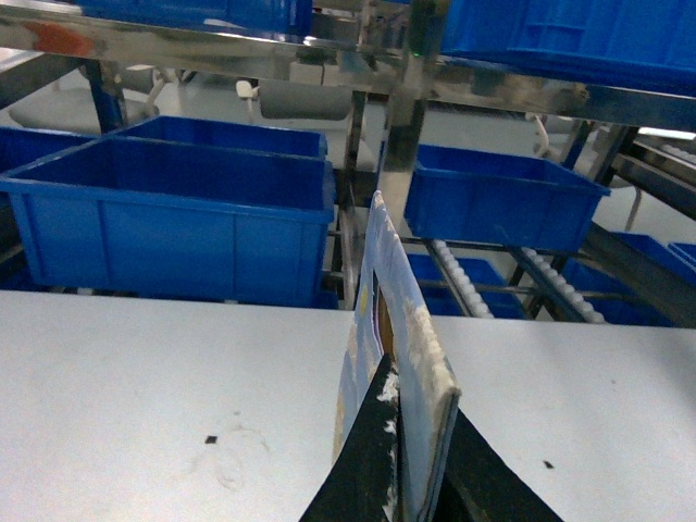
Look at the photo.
The spot at pixel (435, 42): more than 200 millimeters from the lens or not? Reply YES or NO.
YES.
I'm wondering how far the spot at pixel (398, 64) is from the spot at pixel (435, 42). Measure in millimetres. No need to be exact.
Close to 41 millimeters.
I need the actual distance from the spot at pixel (311, 136) to the spot at pixel (555, 444), not the on-screen one. Measure in millimetres. No need to be exact.
About 938 millimeters, straight-line.
